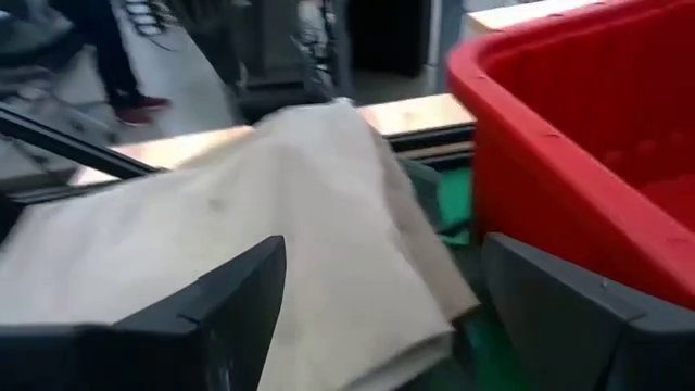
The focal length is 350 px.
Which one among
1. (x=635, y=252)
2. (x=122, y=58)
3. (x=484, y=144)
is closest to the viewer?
(x=635, y=252)

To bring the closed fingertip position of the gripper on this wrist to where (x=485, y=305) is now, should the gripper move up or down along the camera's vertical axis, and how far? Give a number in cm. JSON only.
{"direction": "down", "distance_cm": 7.3}

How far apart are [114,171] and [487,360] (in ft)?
1.34

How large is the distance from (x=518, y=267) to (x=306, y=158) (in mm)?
189

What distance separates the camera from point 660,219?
0.12 m

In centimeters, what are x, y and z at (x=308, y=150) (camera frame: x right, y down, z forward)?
(-2.8, -3.4, 26.1)

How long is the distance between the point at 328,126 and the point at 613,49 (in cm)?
21.9

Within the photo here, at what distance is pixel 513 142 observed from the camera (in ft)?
0.56

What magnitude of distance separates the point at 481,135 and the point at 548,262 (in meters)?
0.16

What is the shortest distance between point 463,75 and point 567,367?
17.0 cm

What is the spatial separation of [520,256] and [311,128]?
0.22 meters

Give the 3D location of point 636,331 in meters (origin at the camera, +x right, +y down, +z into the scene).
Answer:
(0.046, 0.022, 0.056)

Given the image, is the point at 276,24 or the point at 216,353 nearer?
the point at 216,353

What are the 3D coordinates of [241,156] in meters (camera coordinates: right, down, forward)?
(-0.085, -0.032, 0.283)

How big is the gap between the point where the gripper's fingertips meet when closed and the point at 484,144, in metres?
0.15

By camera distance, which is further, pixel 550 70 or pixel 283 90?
pixel 283 90

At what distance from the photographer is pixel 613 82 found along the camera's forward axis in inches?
10.77

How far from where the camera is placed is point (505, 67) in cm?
23.9

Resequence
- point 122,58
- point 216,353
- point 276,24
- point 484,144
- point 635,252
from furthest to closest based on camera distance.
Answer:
point 122,58 > point 276,24 > point 484,144 > point 635,252 > point 216,353

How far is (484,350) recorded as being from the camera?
0.27 metres

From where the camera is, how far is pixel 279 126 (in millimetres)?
290

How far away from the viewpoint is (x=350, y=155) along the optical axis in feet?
0.85

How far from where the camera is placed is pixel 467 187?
41.0 cm

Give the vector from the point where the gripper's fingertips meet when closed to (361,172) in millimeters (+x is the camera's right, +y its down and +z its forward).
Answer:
(-1, -36, 139)

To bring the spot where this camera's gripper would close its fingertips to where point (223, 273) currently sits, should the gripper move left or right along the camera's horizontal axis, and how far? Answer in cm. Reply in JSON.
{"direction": "left", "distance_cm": 3.8}

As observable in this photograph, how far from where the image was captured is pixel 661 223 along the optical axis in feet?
0.40
